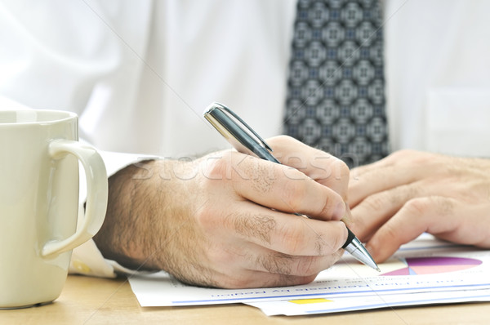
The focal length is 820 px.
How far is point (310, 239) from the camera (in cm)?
42.5
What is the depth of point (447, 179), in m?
0.583
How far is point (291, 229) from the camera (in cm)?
42.3
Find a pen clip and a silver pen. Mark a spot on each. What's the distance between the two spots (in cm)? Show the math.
Pen clip: at (242, 122), depth ≈ 44.8 cm
Silver pen: at (264, 152), depth ≈ 44.4 cm
Offset across the image ≈ 2.0 cm
Depth offset = 44.8 - 44.4 = 0.4 cm
Distance = √(offset across the image² + depth offset²) = √(2.0² + 0.4²) = 2.0 cm
